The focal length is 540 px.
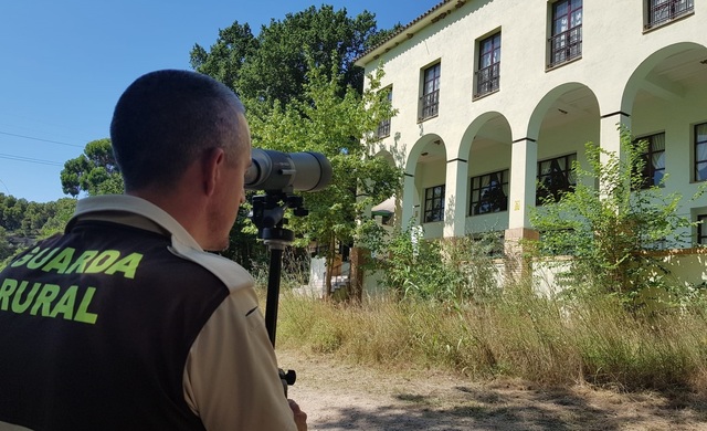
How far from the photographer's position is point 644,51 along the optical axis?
10.7 m

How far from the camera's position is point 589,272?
908 centimetres

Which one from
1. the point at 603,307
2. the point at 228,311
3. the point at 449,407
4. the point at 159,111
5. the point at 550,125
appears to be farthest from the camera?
the point at 550,125

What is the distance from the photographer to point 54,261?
1.06 metres

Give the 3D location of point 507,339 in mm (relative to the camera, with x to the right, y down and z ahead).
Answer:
(1826, 1473, 6414)

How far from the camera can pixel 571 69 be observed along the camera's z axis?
1205cm

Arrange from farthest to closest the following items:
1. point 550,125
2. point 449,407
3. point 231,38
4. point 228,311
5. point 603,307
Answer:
1. point 231,38
2. point 550,125
3. point 603,307
4. point 449,407
5. point 228,311

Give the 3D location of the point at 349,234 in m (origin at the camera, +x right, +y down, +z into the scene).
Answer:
(-0.10, 0.51, 14.34)

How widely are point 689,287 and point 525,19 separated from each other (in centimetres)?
770

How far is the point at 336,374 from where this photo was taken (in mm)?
6980

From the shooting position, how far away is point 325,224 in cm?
1409

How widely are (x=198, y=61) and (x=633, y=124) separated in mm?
24532

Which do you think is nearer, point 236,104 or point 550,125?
point 236,104

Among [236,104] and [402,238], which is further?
[402,238]

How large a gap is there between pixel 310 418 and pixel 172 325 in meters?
4.55

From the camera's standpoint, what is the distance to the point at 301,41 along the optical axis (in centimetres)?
2578

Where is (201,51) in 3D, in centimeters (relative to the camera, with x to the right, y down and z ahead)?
(-870, -940, 3102)

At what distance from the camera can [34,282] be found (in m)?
1.03

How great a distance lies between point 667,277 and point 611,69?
462cm

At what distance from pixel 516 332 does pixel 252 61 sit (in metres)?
23.9

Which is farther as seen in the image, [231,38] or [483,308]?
[231,38]

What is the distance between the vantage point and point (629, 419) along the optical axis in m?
4.72

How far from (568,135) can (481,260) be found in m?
7.98
